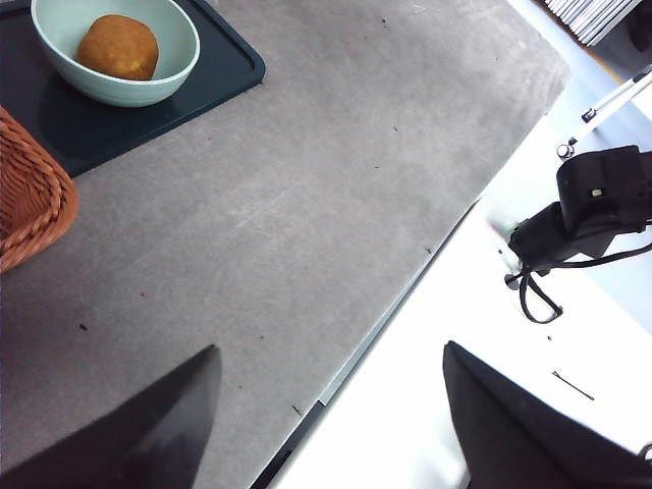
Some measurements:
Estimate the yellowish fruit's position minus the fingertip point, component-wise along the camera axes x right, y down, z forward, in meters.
(-0.169, -0.184, 0.240)
